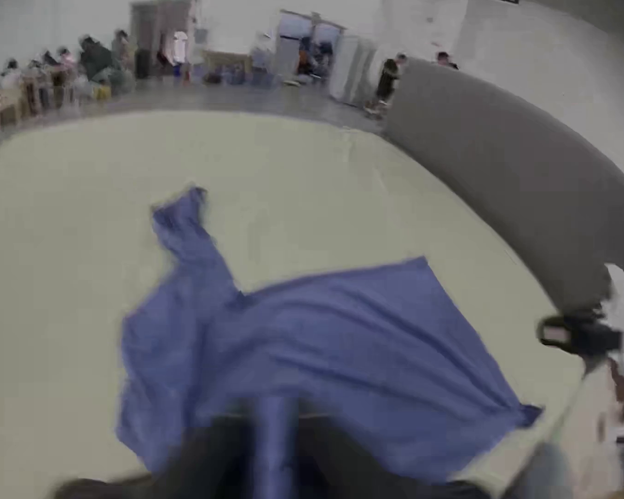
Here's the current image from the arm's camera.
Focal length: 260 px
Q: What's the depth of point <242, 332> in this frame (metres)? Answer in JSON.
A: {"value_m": 0.301}
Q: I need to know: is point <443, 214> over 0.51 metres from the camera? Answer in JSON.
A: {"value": true}
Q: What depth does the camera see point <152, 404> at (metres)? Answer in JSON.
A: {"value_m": 0.205}
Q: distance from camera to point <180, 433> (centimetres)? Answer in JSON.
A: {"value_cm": 19.3}
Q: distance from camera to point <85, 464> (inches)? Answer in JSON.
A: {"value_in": 5.0}
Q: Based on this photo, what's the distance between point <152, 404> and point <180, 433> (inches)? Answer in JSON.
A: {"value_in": 1.7}
